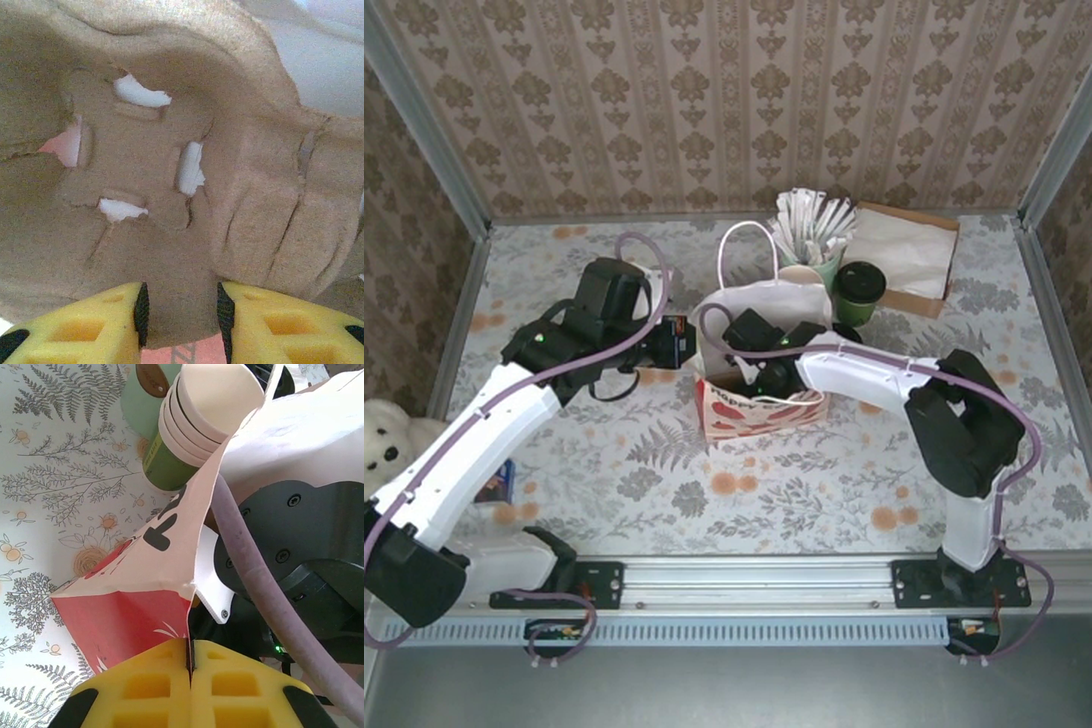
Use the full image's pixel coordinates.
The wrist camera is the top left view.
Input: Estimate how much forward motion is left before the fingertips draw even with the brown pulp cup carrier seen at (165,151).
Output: Roughly 4.1 cm ahead of the tips.
